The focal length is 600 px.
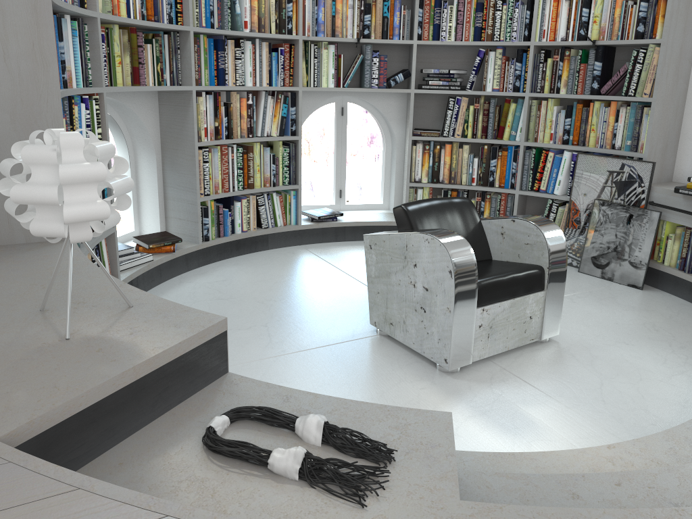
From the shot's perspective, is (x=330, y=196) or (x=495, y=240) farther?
(x=330, y=196)

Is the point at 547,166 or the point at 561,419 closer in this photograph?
the point at 561,419

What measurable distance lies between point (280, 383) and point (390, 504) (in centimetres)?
158

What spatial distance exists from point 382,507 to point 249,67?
3.80 meters

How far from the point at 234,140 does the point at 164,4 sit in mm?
1030

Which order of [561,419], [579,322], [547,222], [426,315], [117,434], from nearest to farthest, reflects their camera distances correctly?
[117,434]
[561,419]
[426,315]
[547,222]
[579,322]

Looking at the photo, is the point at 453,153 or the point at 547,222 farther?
the point at 453,153

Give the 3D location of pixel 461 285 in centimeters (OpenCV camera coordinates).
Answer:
(53, 20, 275)

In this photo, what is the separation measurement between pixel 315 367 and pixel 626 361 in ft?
5.19

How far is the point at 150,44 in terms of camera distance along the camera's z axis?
3743 millimetres

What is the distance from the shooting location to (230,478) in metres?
1.30

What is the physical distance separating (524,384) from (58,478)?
2237 mm

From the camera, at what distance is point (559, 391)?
2748 millimetres

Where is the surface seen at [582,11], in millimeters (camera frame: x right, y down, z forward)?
(1621, -1576, 4110)

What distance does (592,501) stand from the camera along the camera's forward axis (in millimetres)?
1519

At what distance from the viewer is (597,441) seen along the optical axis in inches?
93.3

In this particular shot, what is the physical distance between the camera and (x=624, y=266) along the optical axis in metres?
4.22

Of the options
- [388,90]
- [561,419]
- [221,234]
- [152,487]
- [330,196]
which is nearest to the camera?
[152,487]

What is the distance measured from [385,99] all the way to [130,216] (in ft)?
36.8

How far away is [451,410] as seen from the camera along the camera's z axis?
2568 millimetres

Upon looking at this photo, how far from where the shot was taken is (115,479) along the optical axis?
1291 millimetres

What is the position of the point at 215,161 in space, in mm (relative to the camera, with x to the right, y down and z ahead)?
(-950, -579, 4352)

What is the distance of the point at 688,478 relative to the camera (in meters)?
1.62
